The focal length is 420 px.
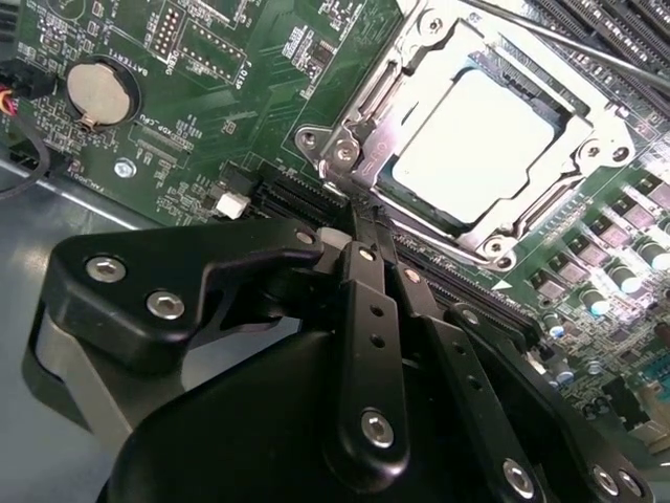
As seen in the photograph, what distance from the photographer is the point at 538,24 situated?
122mm

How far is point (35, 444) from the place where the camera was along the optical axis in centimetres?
24.3

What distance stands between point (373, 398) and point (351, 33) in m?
0.108

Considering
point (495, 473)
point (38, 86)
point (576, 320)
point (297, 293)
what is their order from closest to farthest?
point (495, 473), point (297, 293), point (38, 86), point (576, 320)

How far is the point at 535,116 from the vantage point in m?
0.131

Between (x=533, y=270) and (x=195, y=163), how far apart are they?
14.1cm

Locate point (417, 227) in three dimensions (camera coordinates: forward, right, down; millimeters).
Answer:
(163, 33, -8)

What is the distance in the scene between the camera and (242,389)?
0.219 ft

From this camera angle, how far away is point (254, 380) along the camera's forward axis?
0.069m

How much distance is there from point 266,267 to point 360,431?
0.161ft

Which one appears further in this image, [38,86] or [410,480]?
[38,86]

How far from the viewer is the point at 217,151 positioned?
0.490ft

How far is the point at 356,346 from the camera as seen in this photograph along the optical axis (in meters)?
0.078

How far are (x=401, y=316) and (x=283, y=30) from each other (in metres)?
0.093

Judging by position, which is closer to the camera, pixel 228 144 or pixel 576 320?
pixel 228 144

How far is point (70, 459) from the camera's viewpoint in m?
0.238

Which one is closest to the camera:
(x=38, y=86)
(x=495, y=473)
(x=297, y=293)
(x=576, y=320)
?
(x=495, y=473)

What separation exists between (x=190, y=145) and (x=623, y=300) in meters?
0.190

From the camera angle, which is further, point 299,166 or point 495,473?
point 299,166

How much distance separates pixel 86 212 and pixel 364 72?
112 mm

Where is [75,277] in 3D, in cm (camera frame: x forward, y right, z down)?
(6.7, -4.2, 0.4)

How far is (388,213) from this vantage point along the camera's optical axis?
157 mm

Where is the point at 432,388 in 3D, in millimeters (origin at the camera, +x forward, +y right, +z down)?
(86, 21, 29)
